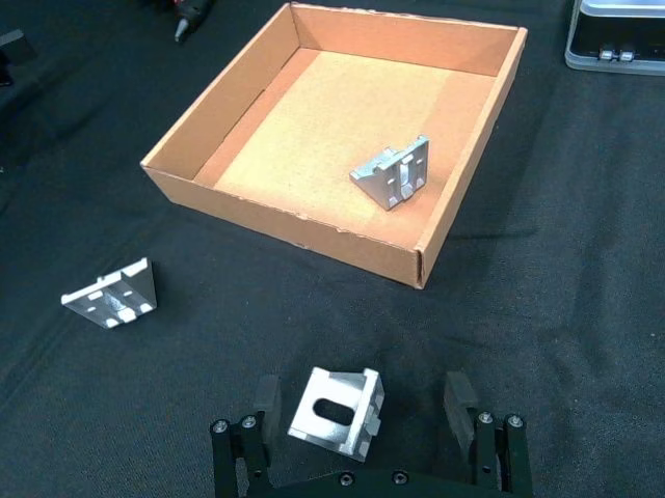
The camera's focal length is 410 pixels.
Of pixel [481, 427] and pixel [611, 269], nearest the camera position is pixel [481, 427].
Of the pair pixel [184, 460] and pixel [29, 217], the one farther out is pixel [29, 217].
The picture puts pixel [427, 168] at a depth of 261 mm.
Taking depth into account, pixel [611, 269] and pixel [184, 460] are 251 mm apart.
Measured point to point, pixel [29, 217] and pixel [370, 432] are 313 mm apart.
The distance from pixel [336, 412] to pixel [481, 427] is 92 mm.
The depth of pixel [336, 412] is 206 mm.
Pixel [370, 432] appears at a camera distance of 187 mm.
